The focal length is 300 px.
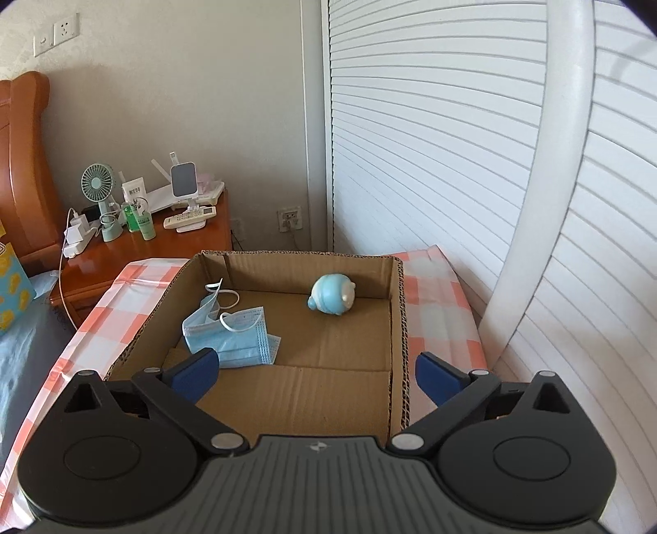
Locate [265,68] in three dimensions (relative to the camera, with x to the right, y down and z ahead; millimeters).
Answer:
(-159, -631, 736)

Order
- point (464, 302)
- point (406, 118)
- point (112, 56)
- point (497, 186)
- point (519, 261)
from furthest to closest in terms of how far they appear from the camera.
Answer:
point (112, 56) > point (406, 118) > point (464, 302) > point (497, 186) > point (519, 261)

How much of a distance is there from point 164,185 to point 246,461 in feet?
3.292

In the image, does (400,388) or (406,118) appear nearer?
(400,388)

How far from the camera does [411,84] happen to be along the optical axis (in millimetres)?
418

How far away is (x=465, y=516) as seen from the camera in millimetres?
34

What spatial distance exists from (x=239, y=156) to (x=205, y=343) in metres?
0.767

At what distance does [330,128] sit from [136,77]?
62.1 centimetres

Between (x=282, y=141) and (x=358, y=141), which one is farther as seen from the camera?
(x=282, y=141)

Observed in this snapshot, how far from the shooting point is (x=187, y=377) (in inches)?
4.08

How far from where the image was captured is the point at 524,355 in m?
0.280

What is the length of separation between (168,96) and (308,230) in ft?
2.231

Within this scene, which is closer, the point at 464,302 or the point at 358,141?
the point at 464,302

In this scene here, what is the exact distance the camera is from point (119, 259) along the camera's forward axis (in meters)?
0.613

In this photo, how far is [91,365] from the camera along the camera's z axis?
0.315 meters

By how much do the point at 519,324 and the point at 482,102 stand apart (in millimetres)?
271

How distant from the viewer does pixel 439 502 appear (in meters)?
0.037

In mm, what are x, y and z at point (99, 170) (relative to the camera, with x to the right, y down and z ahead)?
(-565, -287, 604)

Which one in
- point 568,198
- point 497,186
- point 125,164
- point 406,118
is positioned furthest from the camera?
point 125,164

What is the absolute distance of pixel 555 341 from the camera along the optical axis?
234 mm

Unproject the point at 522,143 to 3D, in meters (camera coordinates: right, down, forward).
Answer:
(0.225, -0.153, 0.258)

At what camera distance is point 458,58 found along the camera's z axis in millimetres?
296

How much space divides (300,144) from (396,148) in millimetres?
478
